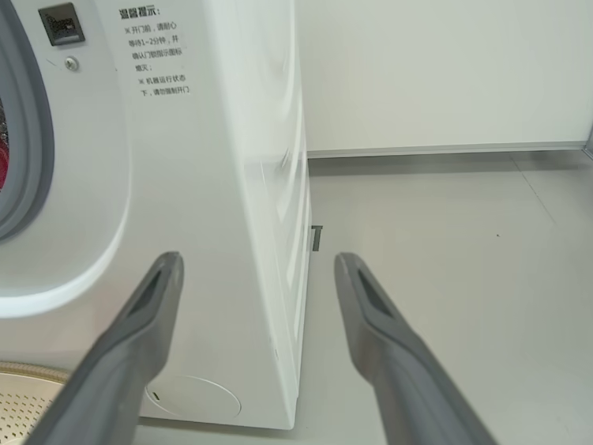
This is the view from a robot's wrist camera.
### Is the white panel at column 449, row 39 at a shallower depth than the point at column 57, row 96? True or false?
False.

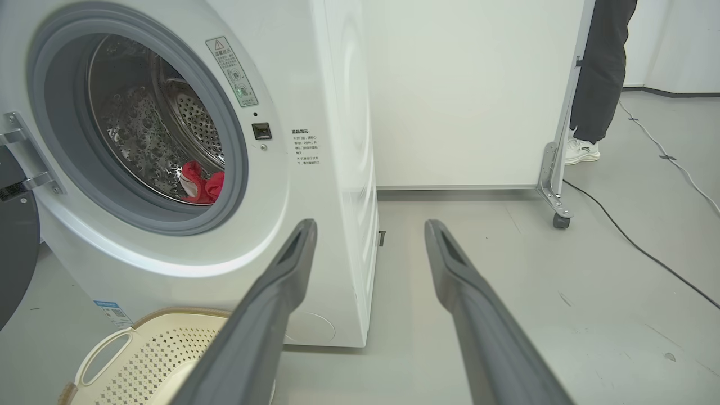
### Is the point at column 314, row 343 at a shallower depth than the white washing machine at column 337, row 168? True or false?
False.

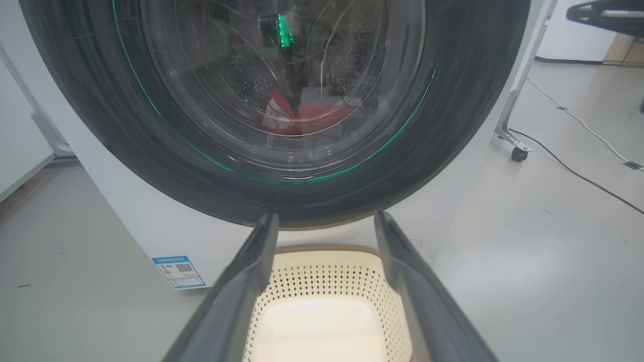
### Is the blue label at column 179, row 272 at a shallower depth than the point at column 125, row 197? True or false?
False.

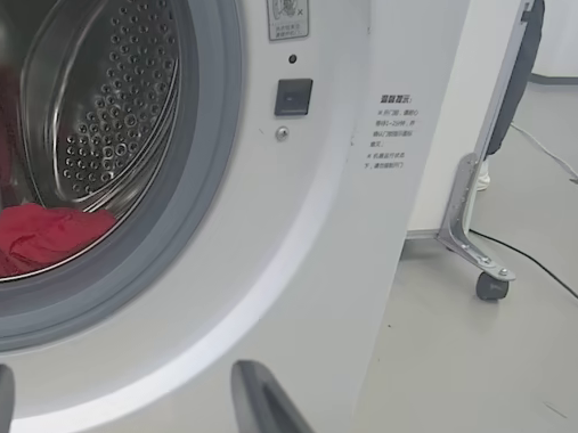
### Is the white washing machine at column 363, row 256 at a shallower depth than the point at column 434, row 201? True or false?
True.

